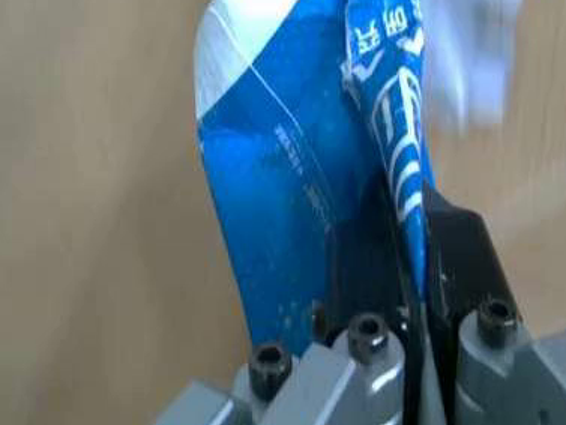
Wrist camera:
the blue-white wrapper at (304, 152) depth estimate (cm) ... 13.4
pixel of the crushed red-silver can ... not in the image
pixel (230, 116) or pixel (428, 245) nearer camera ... pixel (428, 245)
